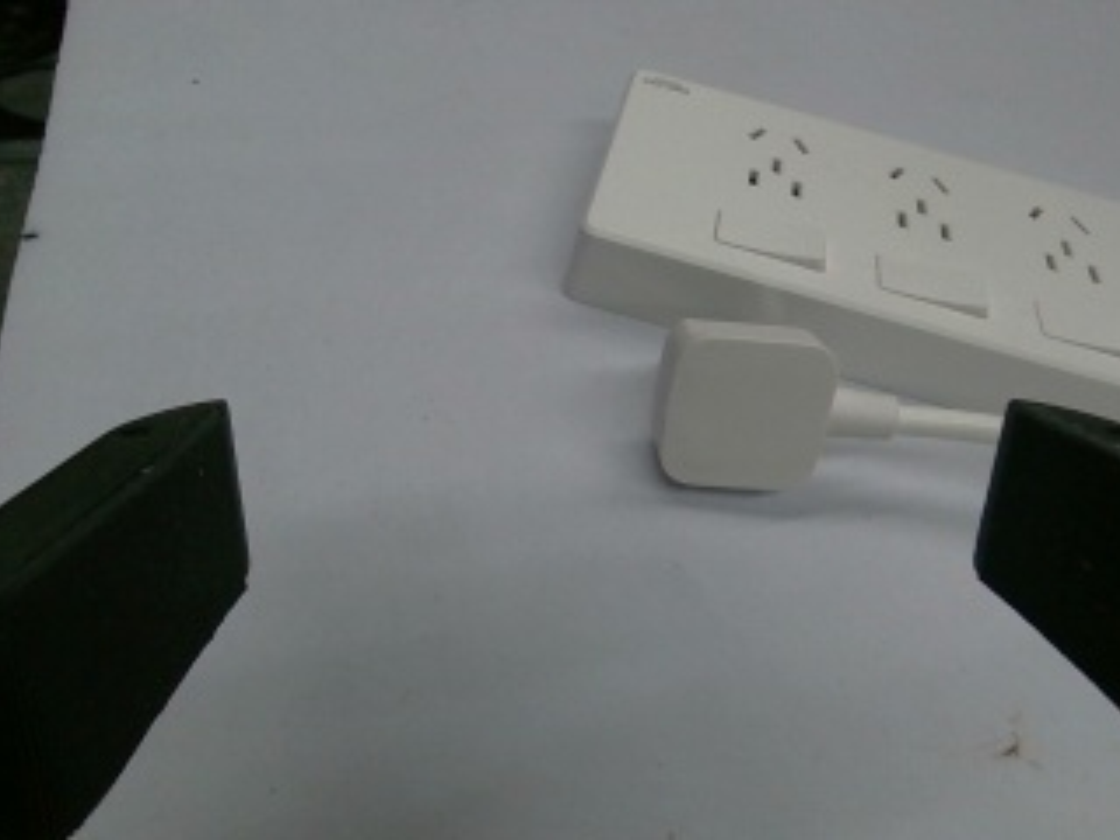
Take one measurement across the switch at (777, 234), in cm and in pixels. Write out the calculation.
Real span ≈ 2.9 cm
Opposite edges: (718, 217), (822, 247)
Span in pixels = √((822 - 718)² + (247 - 217)²) = 108 px
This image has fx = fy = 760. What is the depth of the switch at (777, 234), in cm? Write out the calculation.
Depth = focal length · real span / span in pixels = 760 · 2.9 / 108 = 20.4 cm
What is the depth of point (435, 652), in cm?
15.0
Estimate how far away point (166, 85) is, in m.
0.24
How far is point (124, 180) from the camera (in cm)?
21.4
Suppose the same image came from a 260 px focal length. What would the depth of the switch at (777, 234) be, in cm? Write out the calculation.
Depth = focal length · real span / span in pixels = 260 · 2.9 / 108 = 7.0 cm
